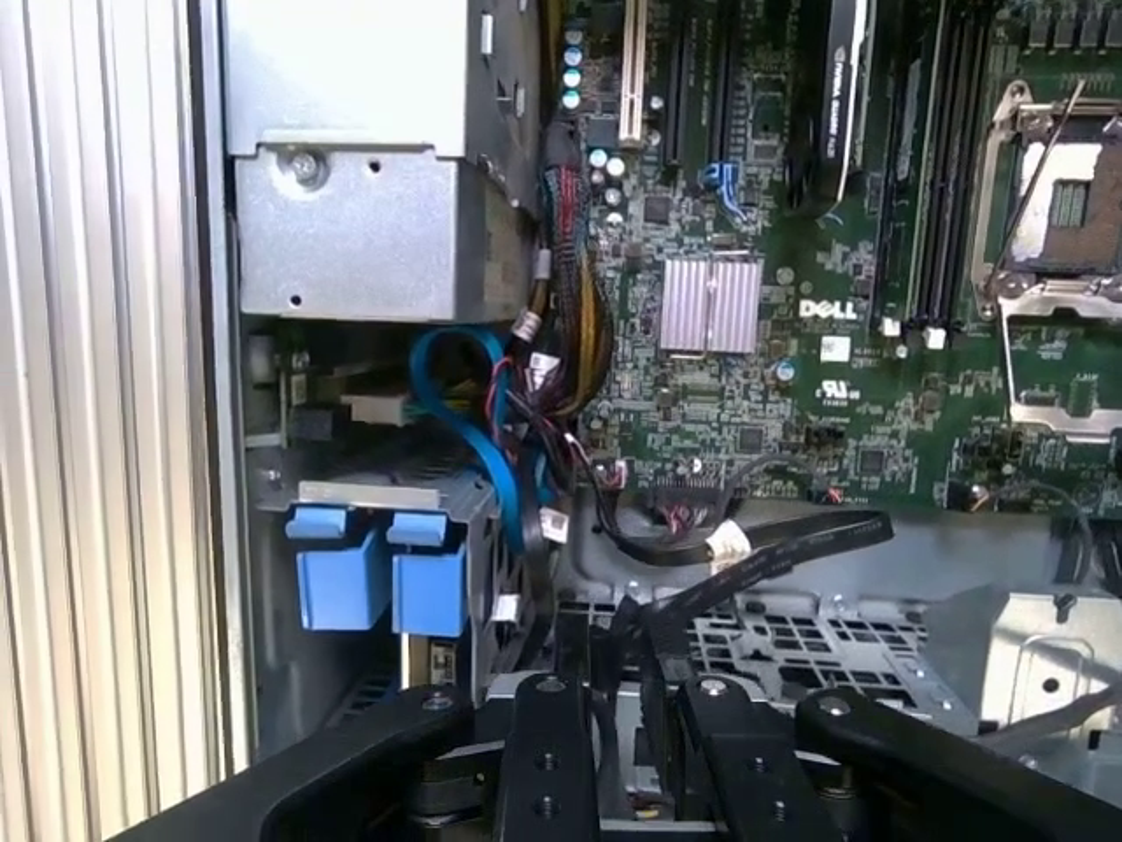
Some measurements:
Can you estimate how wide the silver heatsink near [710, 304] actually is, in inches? Probably around 1.7in.
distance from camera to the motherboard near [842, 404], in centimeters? Somewhere near 32.6cm.
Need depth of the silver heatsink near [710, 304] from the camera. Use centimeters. About 31.5cm from the camera.
